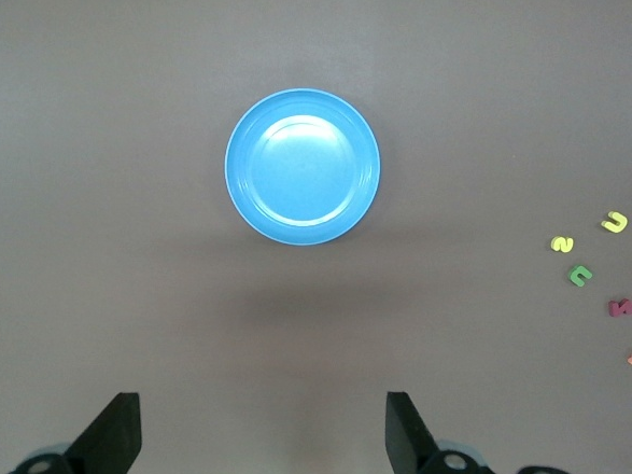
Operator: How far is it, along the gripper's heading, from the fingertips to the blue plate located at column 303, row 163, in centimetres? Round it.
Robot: ~39cm.
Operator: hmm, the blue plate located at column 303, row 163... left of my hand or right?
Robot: Right.
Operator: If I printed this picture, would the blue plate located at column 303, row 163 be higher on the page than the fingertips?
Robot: Yes.
